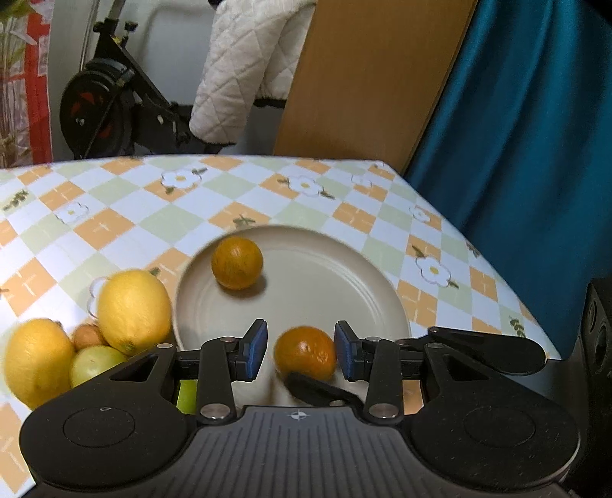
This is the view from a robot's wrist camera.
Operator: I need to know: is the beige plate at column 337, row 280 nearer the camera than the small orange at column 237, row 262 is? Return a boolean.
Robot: False
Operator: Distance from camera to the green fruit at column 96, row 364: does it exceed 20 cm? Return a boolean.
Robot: False
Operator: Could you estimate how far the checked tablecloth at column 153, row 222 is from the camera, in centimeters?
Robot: 28 cm
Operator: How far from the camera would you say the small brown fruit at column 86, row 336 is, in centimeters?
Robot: 15 cm
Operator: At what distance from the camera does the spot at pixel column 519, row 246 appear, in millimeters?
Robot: 439 mm
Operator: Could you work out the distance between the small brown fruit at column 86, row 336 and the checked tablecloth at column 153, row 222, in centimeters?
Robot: 16 cm
